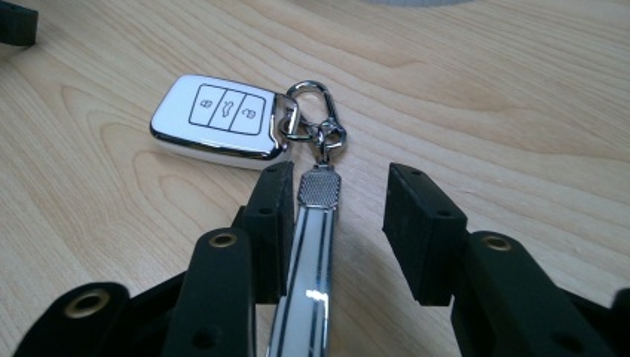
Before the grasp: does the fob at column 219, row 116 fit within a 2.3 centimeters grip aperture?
no
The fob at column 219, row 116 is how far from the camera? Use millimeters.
137 millimeters
